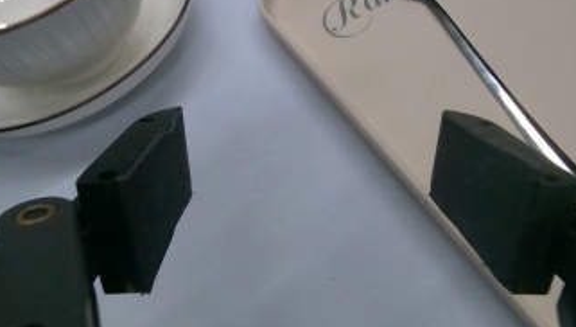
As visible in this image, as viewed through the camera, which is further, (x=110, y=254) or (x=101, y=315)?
(x=101, y=315)

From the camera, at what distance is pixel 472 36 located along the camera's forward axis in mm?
211

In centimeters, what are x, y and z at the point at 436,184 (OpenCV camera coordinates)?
(4.1, 0.6, 10.8)

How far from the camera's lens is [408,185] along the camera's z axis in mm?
172

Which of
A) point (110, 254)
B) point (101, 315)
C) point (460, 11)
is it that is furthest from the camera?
point (460, 11)

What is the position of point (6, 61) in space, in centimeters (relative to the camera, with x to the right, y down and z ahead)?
(-12.2, -4.4, 16.4)

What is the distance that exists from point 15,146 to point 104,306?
112mm

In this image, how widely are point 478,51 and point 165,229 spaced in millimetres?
189

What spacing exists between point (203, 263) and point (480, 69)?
16.7 cm

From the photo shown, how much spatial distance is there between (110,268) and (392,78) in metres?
0.168

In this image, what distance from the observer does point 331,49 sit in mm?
217

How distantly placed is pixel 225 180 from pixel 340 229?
0.194ft

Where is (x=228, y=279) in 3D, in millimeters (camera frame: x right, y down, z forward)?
(-25, 48, 164)

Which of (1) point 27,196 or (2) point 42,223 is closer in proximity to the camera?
(2) point 42,223

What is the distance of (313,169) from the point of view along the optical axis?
18.5 cm

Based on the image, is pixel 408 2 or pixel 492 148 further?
pixel 408 2

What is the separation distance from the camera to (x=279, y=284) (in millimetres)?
161

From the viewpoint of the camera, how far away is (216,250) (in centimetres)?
17.1

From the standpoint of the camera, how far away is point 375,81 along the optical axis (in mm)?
203

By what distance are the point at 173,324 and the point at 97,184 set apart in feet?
0.348

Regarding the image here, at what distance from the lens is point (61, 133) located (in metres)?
0.212

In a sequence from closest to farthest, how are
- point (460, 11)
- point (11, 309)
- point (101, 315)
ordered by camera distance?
point (11, 309), point (101, 315), point (460, 11)

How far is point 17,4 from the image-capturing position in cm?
21.1
